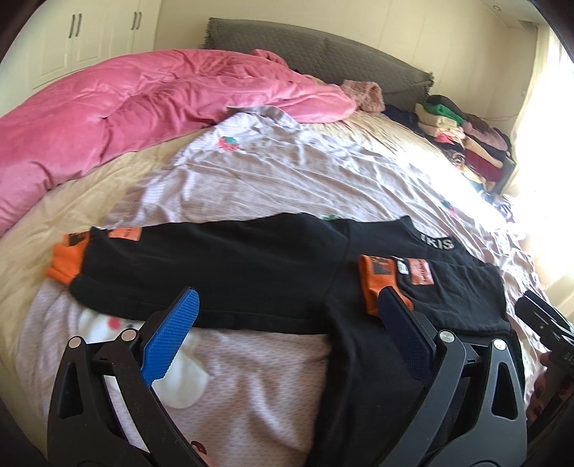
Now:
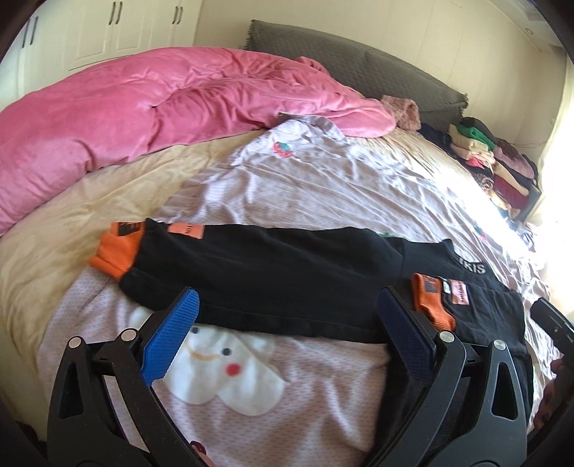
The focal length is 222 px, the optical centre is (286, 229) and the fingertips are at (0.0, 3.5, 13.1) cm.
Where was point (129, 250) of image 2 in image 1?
[76, 258]
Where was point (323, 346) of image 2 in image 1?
[250, 339]
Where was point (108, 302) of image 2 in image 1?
[63, 307]
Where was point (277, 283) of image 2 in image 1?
[202, 277]
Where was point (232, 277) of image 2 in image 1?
[160, 274]
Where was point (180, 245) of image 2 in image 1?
[117, 249]
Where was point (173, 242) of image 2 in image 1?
[111, 246]
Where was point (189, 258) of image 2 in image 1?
[124, 259]
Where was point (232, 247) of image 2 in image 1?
[164, 246]
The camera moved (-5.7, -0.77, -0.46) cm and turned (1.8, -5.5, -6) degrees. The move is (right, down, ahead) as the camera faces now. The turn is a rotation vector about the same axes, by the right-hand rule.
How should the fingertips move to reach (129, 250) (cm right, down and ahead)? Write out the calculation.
In image 1: (76, 258)
Lens distortion: too large to triangulate
Depth ≈ 18.5 cm
Right of the camera ≈ -16.1 cm
Down from the camera ≈ 2.2 cm
Offset = (right, down, depth) - fingertips = (-16.1, 2.2, 18.5) - (0.0, 3.5, 13.1) = (-16.1, -1.3, 5.4) cm
Between the fingers? no
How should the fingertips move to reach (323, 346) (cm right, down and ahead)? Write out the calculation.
In image 1: (250, 339)
Lens distortion: too large to triangulate
Depth ≈ 17.5 cm
Right of the camera ≈ 3.2 cm
Down from the camera ≈ 10.4 cm
Offset = (right, down, depth) - fingertips = (3.2, 10.4, 17.5) - (0.0, 3.5, 13.1) = (3.2, 6.9, 4.4) cm
Between the fingers? no
